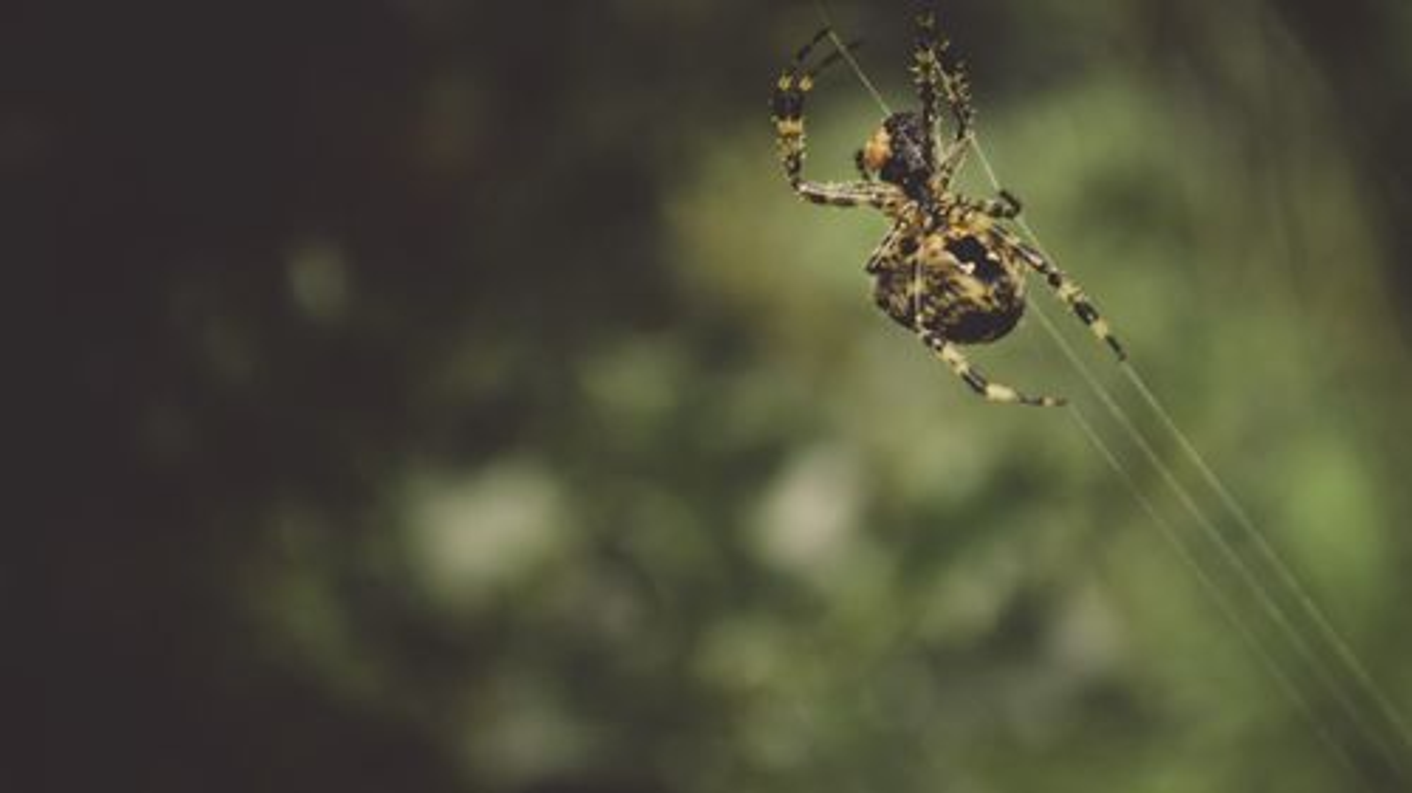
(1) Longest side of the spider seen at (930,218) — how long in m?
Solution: 0.024 m
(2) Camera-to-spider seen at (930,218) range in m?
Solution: 0.113 m
